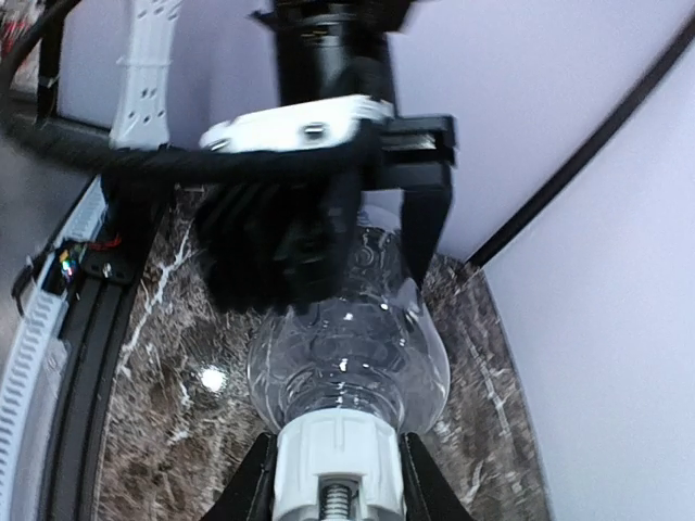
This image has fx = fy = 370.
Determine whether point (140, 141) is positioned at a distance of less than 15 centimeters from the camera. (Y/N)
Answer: N
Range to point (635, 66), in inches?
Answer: It's about 20.4 inches away.
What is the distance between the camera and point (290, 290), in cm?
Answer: Point (290, 290) sits about 7.2 centimeters away.
